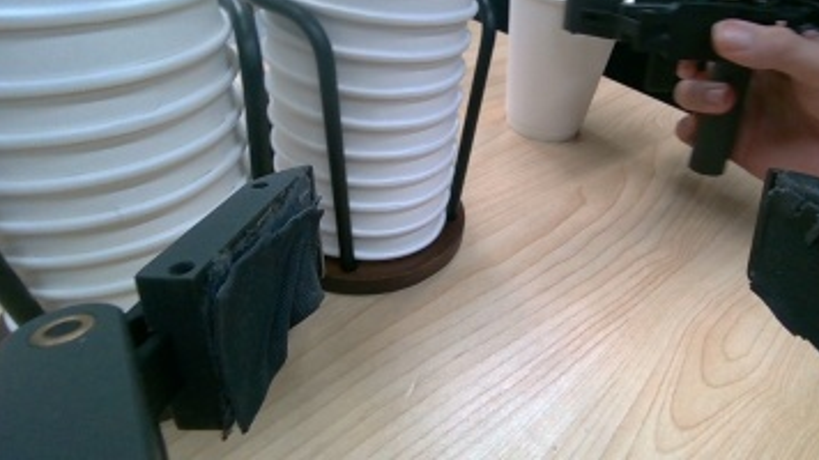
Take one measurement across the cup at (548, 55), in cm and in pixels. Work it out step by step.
True size ≈ 6.9 cm
Opposite edges: (509, 51), (605, 63)
Size in the image = √((605 − 509)² + (63 − 51)²) = 97 px
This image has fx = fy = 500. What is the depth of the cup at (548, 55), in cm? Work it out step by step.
Depth = focal length × true size / size in the image = 500 × 6.9 / 97 = 35.6 cm
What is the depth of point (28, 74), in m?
0.110
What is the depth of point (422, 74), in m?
0.196
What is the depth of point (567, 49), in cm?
34.1
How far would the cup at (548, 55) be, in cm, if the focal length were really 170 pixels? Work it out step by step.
Depth = focal length × true size / size in the image = 170 × 6.9 / 97 = 12.1 cm
